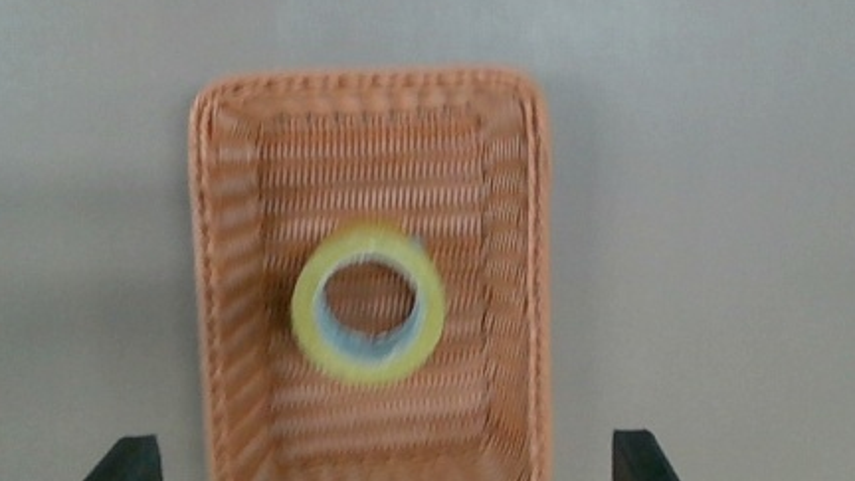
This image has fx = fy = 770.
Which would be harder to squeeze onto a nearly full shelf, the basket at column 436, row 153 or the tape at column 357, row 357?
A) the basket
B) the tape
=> A) the basket
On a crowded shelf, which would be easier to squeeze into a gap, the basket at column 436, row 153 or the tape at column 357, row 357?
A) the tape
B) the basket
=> A) the tape
